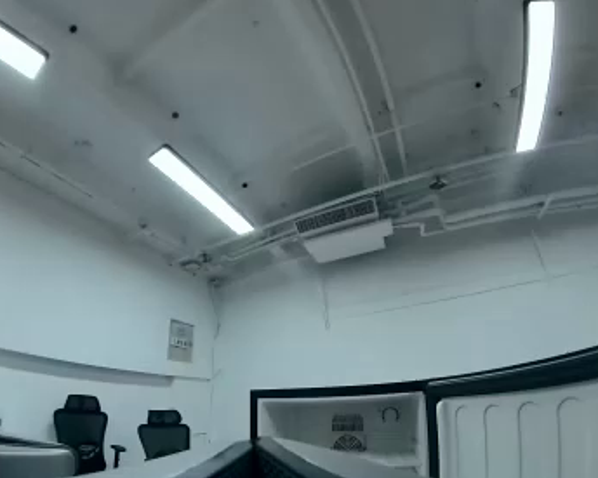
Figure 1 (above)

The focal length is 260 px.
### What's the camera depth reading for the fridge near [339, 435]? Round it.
0.6 m

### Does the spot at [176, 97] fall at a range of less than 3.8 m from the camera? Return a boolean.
true

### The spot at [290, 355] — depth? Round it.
3.1 m

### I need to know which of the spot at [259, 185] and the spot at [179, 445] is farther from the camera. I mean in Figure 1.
the spot at [259, 185]

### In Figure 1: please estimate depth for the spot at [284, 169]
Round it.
2.9 m

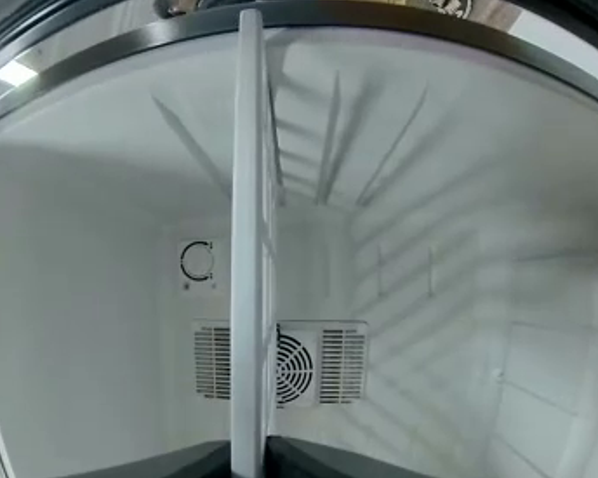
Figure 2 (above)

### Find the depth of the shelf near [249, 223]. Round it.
0.1 m

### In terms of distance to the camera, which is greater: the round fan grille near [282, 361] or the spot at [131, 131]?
the round fan grille near [282, 361]

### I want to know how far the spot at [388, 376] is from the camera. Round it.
0.3 m

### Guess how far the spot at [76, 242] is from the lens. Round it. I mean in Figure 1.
2.2 m

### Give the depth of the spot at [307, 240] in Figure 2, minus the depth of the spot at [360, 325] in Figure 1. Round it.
-2.6 m

